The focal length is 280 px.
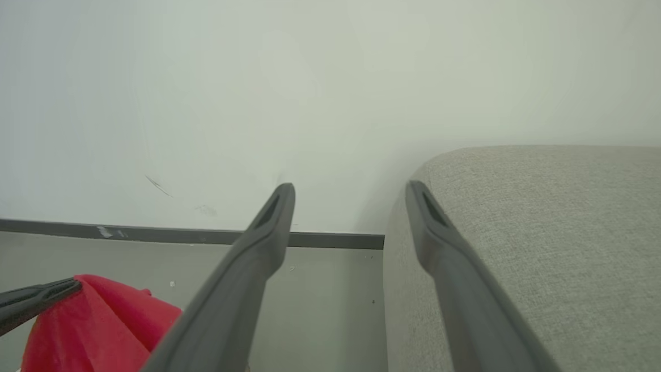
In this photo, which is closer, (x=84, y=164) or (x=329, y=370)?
(x=329, y=370)

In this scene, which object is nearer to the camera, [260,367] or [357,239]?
[260,367]

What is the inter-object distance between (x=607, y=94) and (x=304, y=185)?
488mm

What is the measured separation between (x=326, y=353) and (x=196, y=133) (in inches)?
17.23

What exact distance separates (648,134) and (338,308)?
581 mm

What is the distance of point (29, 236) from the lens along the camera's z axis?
27.96 inches

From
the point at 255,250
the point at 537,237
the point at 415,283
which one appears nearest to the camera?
the point at 255,250

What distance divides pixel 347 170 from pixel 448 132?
180 mm

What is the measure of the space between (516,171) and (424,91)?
0.186 metres

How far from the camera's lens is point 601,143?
0.418 m

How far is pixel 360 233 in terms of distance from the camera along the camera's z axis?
618 millimetres

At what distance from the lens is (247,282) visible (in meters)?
0.073

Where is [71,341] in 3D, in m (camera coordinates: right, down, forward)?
(-0.238, 0.142, 0.252)

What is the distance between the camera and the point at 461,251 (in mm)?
73

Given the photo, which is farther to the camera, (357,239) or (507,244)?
(357,239)

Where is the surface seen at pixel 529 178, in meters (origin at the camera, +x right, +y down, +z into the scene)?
(0.186, -0.007, 0.257)

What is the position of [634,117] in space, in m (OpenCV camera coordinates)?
(0.448, -0.100, 0.386)

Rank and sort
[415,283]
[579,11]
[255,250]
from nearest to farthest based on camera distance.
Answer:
[255,250] → [415,283] → [579,11]

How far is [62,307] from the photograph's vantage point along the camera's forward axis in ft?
0.832

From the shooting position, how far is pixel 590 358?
5.52 inches

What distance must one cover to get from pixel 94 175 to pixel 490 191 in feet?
2.345

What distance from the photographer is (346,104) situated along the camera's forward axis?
1.402 ft

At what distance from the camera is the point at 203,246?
670mm
